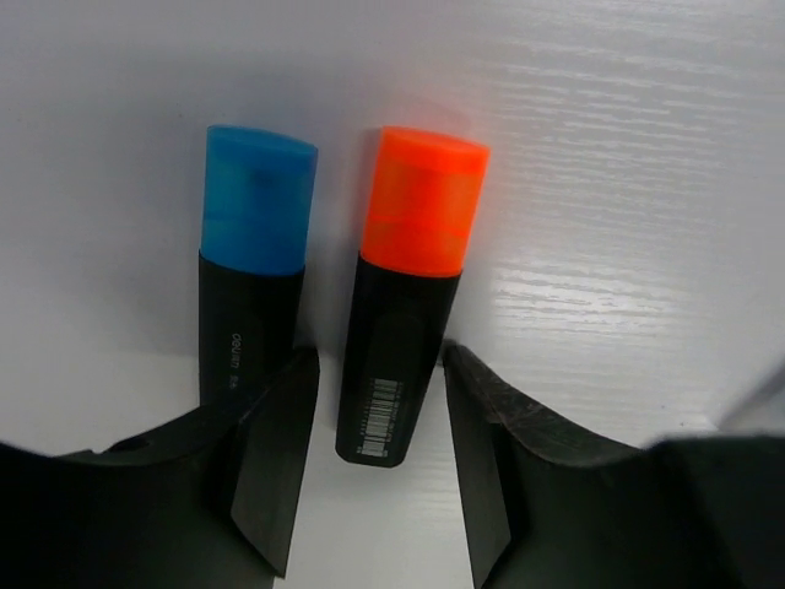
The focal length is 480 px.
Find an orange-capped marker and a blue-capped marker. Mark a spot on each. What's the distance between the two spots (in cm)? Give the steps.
Orange-capped marker: pixel (429, 172), depth ≈ 11.0 cm
Blue-capped marker: pixel (260, 172), depth ≈ 11.3 cm
Difference across the image ≈ 4.0 cm
Depth difference = 11.3 − 11.0 = 0.3 cm
Distance = √(difference across the image² + depth difference²) = √(4.0² + 0.3²) = 4.0 cm
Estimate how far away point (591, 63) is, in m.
0.112
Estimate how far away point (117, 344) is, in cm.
15.0
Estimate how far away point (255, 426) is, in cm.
8.9
